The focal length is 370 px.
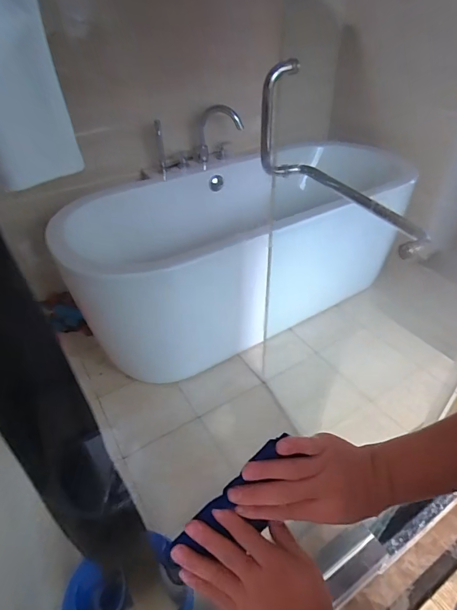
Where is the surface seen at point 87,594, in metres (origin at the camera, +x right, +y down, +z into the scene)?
(-0.370, 0.761, 0.979)

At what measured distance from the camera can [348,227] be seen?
4.914 feet

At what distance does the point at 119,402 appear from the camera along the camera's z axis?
54.01 inches

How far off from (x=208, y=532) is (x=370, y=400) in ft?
4.230

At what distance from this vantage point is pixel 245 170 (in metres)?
1.751

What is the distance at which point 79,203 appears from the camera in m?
1.555

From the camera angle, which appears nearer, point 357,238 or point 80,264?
point 80,264

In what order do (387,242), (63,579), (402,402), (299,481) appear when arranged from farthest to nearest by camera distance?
(387,242), (402,402), (63,579), (299,481)

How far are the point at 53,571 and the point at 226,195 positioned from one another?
156.7 centimetres

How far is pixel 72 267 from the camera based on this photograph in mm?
1132

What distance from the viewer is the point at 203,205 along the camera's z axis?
5.939 feet

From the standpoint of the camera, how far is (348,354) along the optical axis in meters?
1.558

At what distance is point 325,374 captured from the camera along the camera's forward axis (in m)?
1.514

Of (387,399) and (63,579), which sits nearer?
(63,579)

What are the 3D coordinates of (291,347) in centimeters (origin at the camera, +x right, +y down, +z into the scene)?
(27.0, 18.0, 158.8)

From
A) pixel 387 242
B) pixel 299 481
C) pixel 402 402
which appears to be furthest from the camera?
pixel 387 242

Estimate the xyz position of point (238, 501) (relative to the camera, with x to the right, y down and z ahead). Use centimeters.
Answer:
(0.9, 16.4, 31.0)

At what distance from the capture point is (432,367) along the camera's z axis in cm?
153.2

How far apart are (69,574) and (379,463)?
3.398 feet

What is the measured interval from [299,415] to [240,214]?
42.44 inches

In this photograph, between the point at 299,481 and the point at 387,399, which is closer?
the point at 299,481

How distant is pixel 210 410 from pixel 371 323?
82.6 cm

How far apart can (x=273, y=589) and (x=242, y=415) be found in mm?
1087
